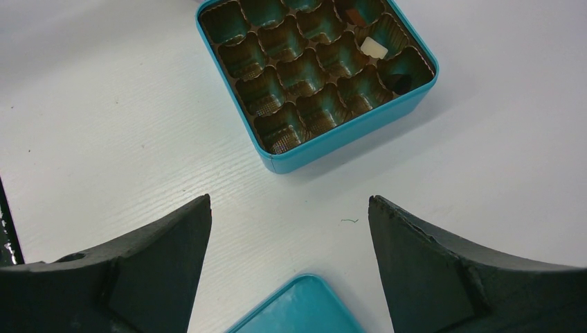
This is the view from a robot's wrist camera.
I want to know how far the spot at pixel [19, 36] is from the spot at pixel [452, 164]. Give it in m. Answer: 0.526 m
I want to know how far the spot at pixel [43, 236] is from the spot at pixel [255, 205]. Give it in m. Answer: 0.220 m
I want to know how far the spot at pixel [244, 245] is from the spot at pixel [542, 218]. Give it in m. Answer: 0.293 m
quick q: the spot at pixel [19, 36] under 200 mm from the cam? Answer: no
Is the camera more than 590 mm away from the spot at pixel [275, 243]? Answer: no
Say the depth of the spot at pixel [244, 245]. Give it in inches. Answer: 11.6 in
